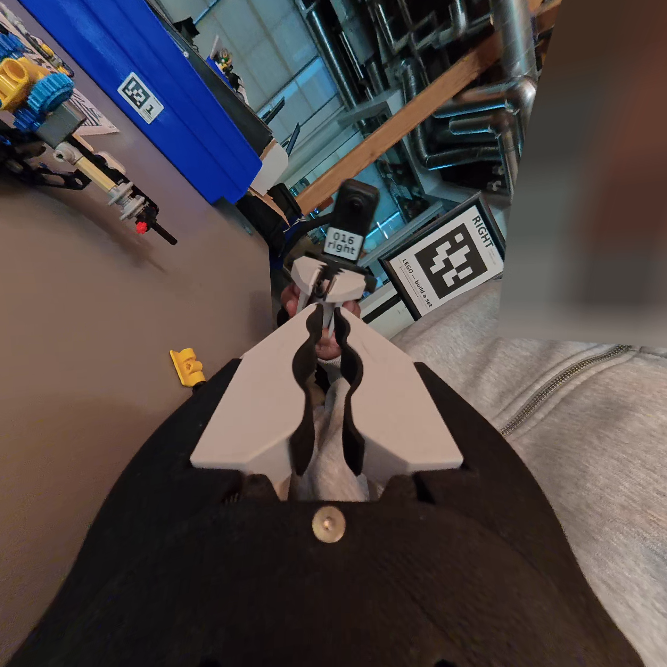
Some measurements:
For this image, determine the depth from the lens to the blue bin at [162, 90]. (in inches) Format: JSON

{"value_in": 13.5}

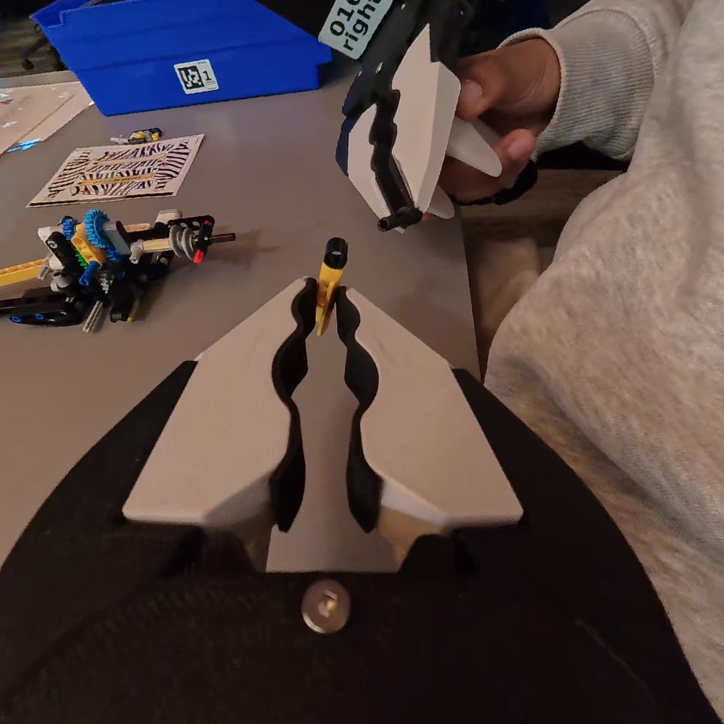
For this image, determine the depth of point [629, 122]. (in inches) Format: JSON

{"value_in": 10.1}

